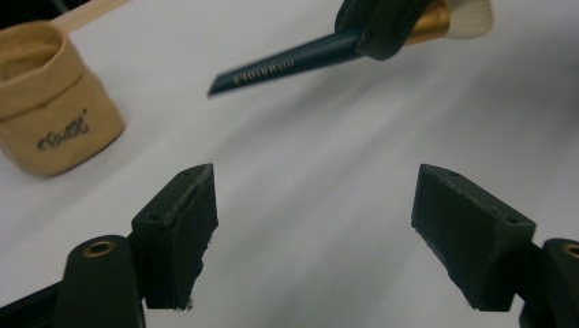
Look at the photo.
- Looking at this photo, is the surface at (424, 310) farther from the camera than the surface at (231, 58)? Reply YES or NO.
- NO
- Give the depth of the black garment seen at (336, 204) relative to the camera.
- I can't find the black garment in this picture.
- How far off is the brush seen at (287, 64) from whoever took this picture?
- approx. 153 millimetres
